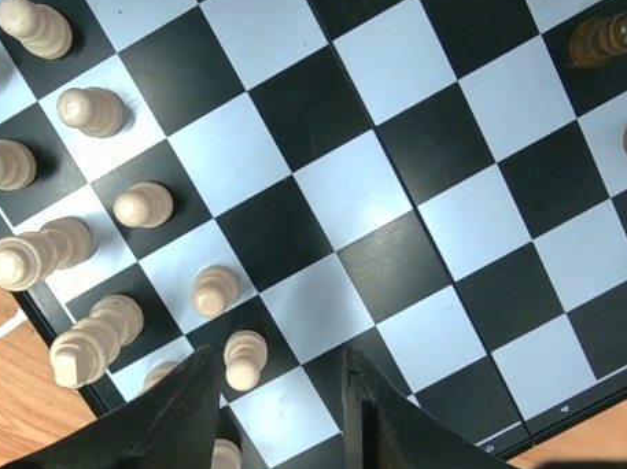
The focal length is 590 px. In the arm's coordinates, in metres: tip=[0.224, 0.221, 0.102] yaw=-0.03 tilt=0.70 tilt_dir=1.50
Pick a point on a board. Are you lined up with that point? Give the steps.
Board: at (386, 137)
Where the gripper would land if lowered straight down: (280, 305)
Offset right in the image ≈ 0.037 m
Offset up in the image ≈ 0.060 m
Image right, in the arm's axes = (cos(yaw), sin(yaw)) = (cos(-0.03), sin(-0.03)) = (1.000, -0.030)
Image up, in the arm's axes = (-sin(yaw), cos(yaw)) = (0.030, 1.000)
Move = offset right * image right + offset up * image up = 0.037 * (1.000, -0.030) + 0.060 * (0.030, 1.000) = (0.039, 0.059) m
Target = tip + move = (0.224, 0.221) + (0.039, 0.059) = (0.263, 0.280) m
Distance to move = sqrt(0.039^2 + 0.059^2) = 0.071 m
Lined up (within 0.02 m)? 0.071 >= 0.02, so no
